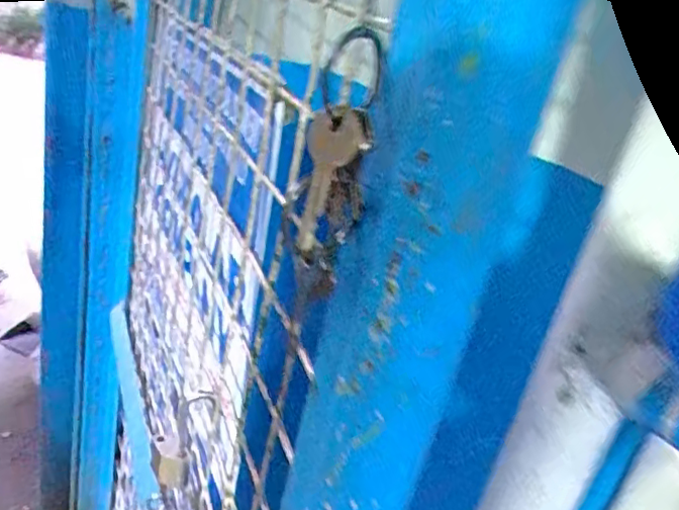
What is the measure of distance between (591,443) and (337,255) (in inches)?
6.99

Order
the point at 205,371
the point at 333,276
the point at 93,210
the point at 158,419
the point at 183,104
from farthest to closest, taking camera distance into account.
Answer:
the point at 93,210, the point at 158,419, the point at 183,104, the point at 205,371, the point at 333,276

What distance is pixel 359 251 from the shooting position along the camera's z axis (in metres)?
0.239

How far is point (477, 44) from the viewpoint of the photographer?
0.770ft

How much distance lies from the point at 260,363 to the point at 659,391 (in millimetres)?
212

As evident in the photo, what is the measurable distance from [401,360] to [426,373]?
0.013 metres

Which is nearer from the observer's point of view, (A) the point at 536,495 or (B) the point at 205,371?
(A) the point at 536,495

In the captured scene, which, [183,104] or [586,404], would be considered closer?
[586,404]

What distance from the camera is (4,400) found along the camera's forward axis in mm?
2061

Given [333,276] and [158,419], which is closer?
[333,276]

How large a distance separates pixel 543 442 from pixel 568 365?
0.050m

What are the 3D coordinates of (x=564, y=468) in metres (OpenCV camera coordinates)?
(0.119, 0.112, 0.317)

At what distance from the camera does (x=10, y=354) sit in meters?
2.274

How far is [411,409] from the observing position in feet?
0.701

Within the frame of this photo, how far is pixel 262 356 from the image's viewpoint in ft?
1.176

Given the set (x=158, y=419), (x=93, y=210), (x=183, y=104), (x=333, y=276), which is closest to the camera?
(x=333, y=276)

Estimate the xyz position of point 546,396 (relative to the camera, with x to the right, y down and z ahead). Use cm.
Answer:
(10.6, 7.2, 30.9)

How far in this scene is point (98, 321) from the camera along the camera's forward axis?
3.606 feet

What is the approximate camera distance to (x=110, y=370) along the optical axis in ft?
3.698

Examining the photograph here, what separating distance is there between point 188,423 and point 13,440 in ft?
5.756

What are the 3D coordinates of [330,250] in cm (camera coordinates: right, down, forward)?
(-0.3, -0.2, 23.0)

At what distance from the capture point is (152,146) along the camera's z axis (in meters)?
0.721

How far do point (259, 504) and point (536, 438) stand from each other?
163mm
